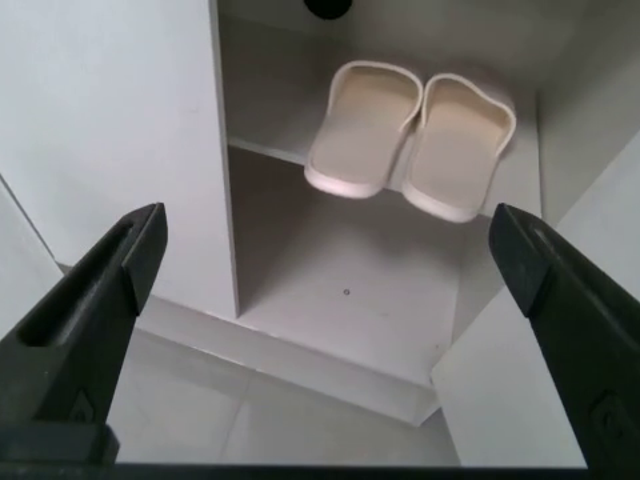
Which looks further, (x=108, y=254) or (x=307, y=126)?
(x=307, y=126)

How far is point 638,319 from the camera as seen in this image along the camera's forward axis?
85mm

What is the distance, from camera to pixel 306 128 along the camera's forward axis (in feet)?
1.522

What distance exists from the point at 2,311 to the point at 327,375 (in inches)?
22.28

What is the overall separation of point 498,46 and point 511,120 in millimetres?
124

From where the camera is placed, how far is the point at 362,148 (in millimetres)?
435

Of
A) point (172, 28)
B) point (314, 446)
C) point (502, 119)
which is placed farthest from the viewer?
point (314, 446)

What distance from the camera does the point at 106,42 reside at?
306 millimetres

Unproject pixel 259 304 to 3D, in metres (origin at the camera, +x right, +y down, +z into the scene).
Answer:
(-0.083, 0.088, 0.595)

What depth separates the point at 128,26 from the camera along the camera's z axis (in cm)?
29.2

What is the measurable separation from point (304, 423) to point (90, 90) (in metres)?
0.529

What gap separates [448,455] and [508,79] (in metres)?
0.521

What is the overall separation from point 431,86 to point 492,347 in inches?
10.39

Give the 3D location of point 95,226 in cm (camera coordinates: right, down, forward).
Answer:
(-25.2, -1.6, 47.8)

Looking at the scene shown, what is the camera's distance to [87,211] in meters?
0.462

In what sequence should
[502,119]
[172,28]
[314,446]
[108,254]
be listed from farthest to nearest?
[314,446] → [502,119] → [172,28] → [108,254]

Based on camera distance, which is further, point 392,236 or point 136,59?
point 392,236

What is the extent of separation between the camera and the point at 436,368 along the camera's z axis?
0.517 metres

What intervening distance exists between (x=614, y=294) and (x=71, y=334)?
10.7 centimetres

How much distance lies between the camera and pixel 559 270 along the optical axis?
0.100 meters

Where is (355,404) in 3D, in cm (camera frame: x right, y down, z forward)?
(5.4, 25.1, 66.6)

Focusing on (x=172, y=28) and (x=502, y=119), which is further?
(x=502, y=119)

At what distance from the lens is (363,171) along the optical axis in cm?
40.8
